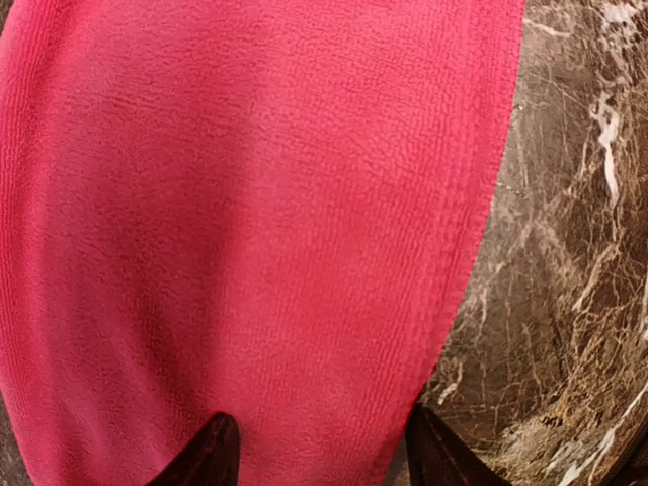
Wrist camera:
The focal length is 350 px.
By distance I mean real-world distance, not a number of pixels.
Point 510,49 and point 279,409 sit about 4.5 inches from each other.
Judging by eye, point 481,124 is 2.9 inches from the camera.
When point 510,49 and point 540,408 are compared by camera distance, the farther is point 540,408.
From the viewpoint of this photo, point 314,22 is 2.8 inches away.
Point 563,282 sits 3.2 inches from the camera.
